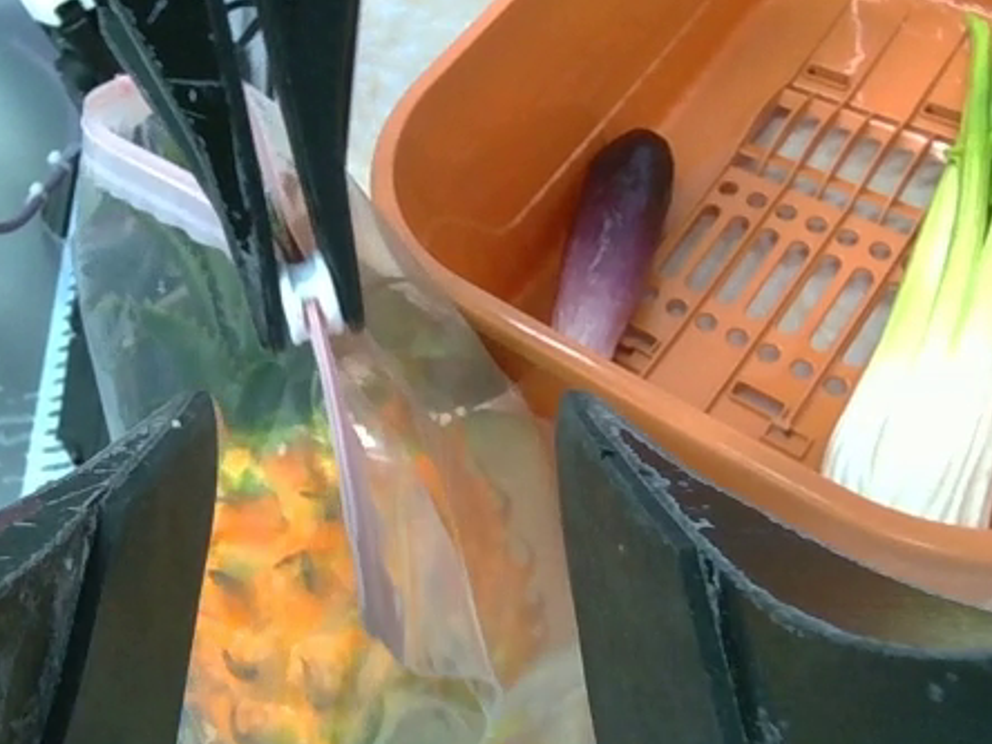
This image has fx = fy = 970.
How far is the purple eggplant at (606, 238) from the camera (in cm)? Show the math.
True span: about 4.0 cm
Endpoints: (571, 229), (655, 251)
Span in pixels = sqrt((655 - 571)^2 + (251 - 229)^2) = 87 px
Depth = focal length * true span / span in pixels = 970 * 4.0 / 87 = 44.6 cm
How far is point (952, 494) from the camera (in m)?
0.34
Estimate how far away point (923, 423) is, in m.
0.36
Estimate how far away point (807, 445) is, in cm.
40.7
